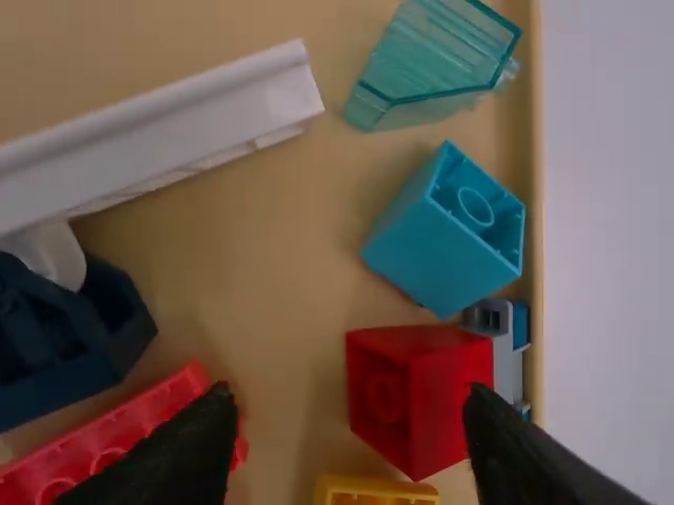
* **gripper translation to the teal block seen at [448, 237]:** 25 mm to the right, 32 mm up, 24 mm forward
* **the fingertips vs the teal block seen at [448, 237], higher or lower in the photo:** lower
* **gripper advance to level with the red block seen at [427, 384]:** 9 mm
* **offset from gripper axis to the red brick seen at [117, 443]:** 64 mm to the left, 24 mm down
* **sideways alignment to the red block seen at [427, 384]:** 20 mm to the right
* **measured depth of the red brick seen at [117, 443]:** 113 mm
